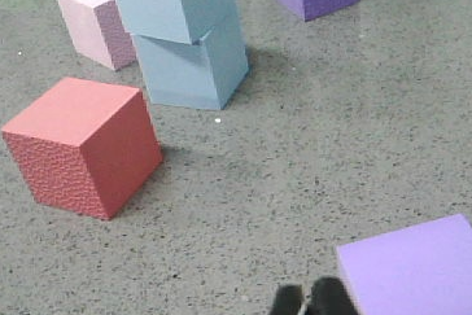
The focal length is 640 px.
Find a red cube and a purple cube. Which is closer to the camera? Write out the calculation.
Red cube: at (82, 144), depth: about 36.7 cm
Purple cube: at (425, 284), depth: about 26.3 cm
Depths: 26.3 < 36.7
Closer: purple cube
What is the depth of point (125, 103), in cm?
39.6
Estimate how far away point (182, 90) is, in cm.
48.3
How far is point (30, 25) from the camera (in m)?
0.633
